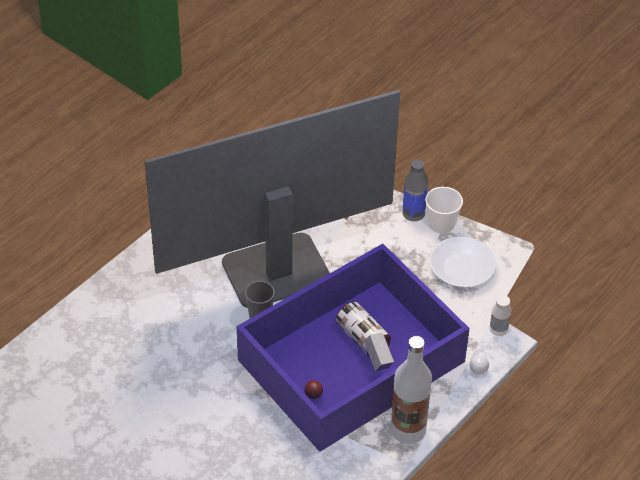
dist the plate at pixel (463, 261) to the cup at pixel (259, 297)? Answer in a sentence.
Between the plate at pixel (463, 261) and the cup at pixel (259, 297), the distance is 0.49 m.

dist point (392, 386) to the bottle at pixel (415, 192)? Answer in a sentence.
Between point (392, 386) and the bottle at pixel (415, 192), the distance is 0.54 m.

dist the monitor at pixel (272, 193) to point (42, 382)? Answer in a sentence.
Between the monitor at pixel (272, 193) and point (42, 382), the distance is 0.64 m.

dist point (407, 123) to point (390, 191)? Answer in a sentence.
Between point (407, 123) and point (390, 191), the distance is 1.74 m.

